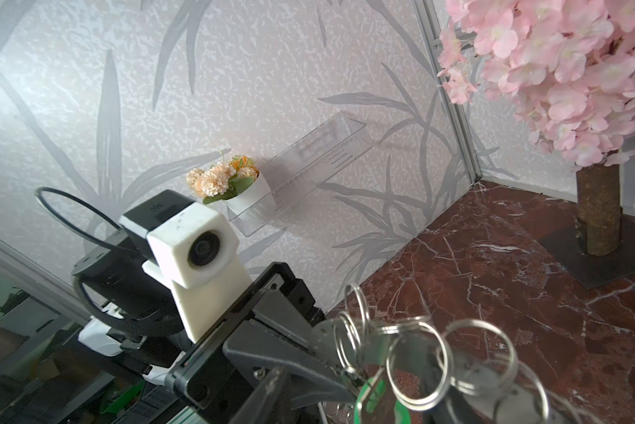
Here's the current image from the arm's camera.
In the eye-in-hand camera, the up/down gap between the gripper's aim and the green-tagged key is 0.6 in down.
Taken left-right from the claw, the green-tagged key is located 0.4 in to the right.
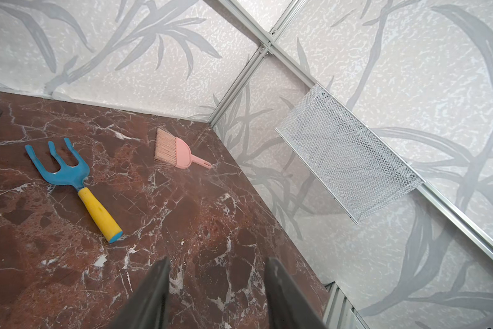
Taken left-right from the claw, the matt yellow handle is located 7.3 in to the left.
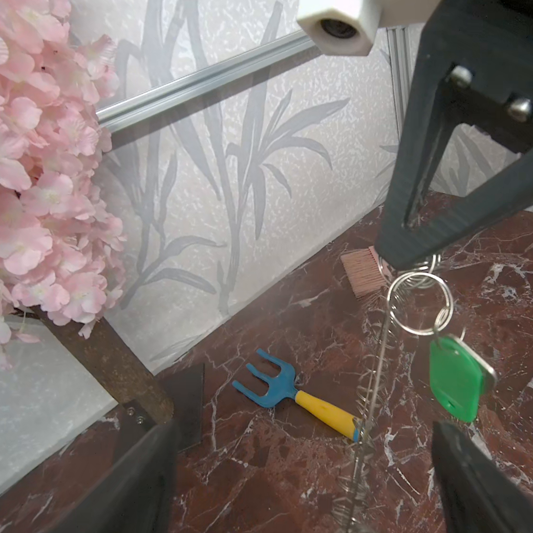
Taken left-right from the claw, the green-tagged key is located 2.6 in to the right.
